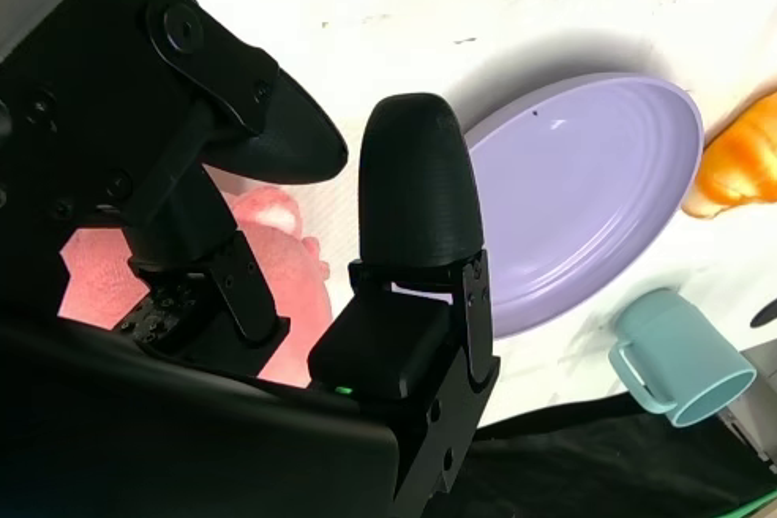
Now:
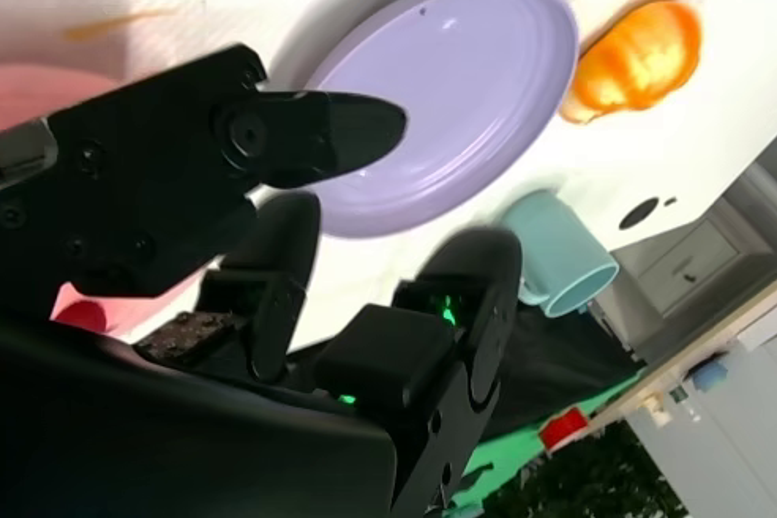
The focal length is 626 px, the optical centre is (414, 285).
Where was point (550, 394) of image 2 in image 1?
[676, 507]
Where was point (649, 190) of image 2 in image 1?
out of view
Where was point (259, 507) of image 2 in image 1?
on the gripper
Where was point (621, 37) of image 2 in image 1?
[749, 126]
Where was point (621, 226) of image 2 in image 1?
[752, 324]
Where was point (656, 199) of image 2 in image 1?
out of view
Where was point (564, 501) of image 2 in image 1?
out of view
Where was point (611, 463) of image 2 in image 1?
out of view
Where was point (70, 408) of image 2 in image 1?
on the gripper
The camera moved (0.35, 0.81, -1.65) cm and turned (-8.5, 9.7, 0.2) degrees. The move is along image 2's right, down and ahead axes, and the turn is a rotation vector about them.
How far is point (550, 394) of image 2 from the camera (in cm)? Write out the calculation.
Match in image 1: (676, 507)
Lens distortion: small
Corrected for the turn = (676, 507) rotated by (8.5, -9.7, -0.2) degrees = (552, 398)
Shift in y = 398 - 394 = 4 px, too small to triangulate
Estimated depth ≈ 111.3 cm
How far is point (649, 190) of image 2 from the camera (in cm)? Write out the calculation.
Match in image 1: out of view, so can't triangulate
Estimated depth ≈ 71.8 cm
